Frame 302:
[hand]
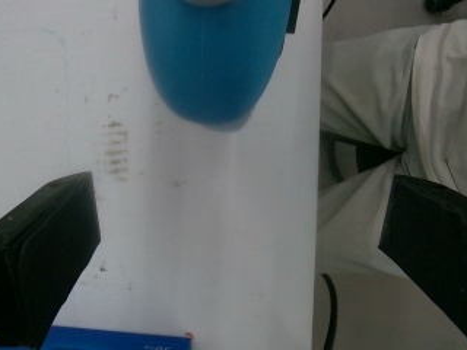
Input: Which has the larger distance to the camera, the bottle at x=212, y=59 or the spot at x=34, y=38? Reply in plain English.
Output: My answer is the spot at x=34, y=38.
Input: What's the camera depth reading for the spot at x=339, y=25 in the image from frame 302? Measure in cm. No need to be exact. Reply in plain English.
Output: 101 cm.
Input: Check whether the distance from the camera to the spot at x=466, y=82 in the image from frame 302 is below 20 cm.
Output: No
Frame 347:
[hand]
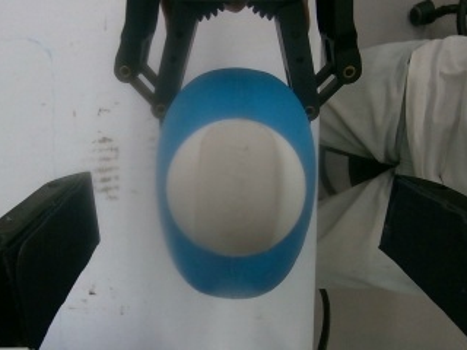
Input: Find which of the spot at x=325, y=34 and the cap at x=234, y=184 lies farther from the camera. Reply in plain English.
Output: The spot at x=325, y=34 is the more distant one.
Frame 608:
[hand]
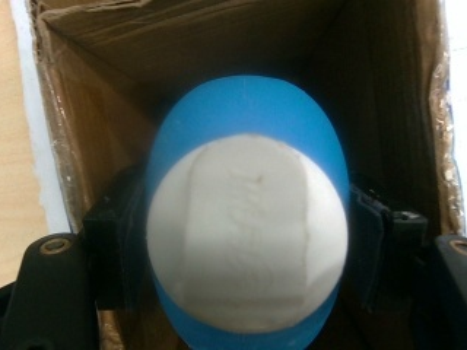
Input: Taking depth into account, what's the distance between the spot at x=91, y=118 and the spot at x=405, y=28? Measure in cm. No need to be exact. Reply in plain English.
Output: Just about 9 cm.
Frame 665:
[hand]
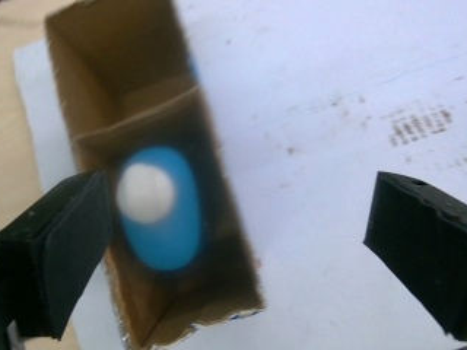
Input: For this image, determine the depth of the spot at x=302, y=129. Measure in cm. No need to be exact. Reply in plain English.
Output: Close to 38 cm.
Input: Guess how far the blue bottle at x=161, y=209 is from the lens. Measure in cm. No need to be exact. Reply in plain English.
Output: Somewhere near 18 cm.
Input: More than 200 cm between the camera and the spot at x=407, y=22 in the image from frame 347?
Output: No
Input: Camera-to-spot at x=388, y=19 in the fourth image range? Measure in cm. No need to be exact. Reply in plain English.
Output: Somewhere near 39 cm.
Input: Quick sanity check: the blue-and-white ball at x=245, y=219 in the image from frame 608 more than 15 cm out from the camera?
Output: No
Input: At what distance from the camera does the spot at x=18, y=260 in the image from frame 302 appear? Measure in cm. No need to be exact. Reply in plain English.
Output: Somewhere near 6 cm.
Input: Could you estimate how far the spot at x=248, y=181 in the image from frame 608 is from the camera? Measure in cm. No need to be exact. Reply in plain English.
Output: I'd estimate 7 cm.
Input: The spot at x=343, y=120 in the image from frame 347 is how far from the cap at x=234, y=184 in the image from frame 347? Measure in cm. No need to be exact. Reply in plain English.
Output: About 45 cm apart.
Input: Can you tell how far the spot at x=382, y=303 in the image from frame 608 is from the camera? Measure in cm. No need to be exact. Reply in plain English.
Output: 8 cm.
